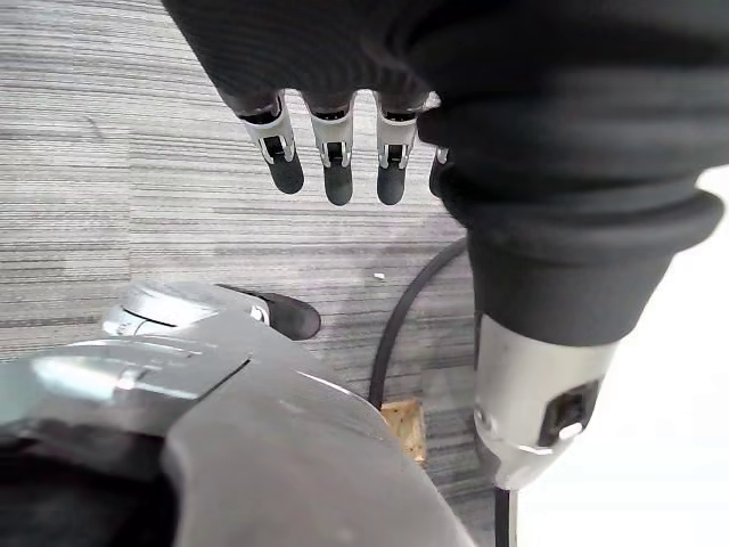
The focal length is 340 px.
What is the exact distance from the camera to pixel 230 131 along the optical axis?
1.905 feet

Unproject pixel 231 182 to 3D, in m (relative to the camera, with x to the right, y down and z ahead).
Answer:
(-0.235, -0.167, 0.572)

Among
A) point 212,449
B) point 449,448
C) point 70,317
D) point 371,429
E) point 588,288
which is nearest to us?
point 588,288

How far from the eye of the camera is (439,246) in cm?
65.7

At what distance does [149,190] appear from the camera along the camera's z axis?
1.770 ft

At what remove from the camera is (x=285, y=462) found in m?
0.08

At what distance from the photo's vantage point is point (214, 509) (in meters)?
0.07

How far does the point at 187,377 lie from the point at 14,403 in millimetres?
42

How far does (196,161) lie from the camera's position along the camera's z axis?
561mm

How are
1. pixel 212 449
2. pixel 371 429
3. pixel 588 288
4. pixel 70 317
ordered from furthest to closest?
pixel 70 317 > pixel 371 429 > pixel 212 449 > pixel 588 288

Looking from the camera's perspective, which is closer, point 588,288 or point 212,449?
point 588,288

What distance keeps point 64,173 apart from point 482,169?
2.214ft

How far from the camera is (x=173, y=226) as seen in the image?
0.54 metres

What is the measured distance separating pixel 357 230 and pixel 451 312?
0.23m

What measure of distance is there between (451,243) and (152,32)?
62.2cm

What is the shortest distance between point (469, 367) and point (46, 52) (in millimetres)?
863

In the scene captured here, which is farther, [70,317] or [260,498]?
[70,317]

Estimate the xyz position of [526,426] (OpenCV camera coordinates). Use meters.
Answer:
(0.037, 0.034, 0.083)

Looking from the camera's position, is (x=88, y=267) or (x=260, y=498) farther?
(x=88, y=267)

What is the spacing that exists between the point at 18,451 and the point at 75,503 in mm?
19

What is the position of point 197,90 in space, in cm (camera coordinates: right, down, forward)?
(-29.2, -32.0, 57.4)

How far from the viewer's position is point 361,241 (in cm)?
61.8

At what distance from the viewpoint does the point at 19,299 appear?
483 millimetres
